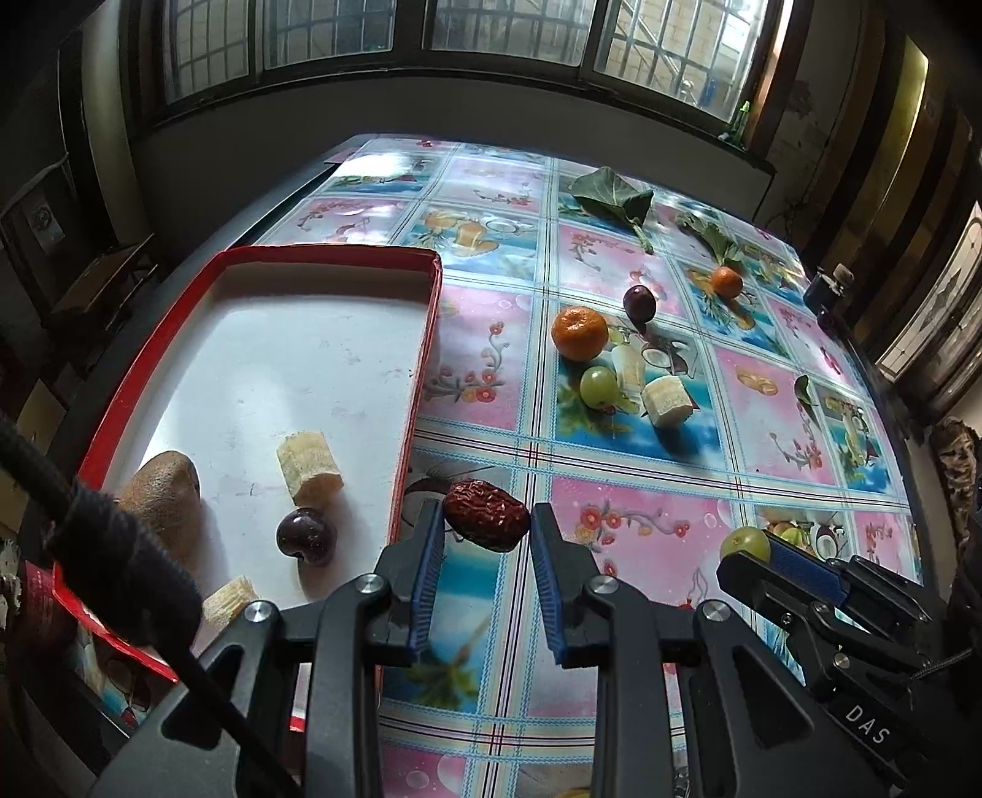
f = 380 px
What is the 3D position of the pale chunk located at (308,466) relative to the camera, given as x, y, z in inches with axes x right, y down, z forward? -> (-3.1, 0.9, 6.1)
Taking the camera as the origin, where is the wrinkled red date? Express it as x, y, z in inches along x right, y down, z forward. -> (-0.1, 1.2, 4.5)
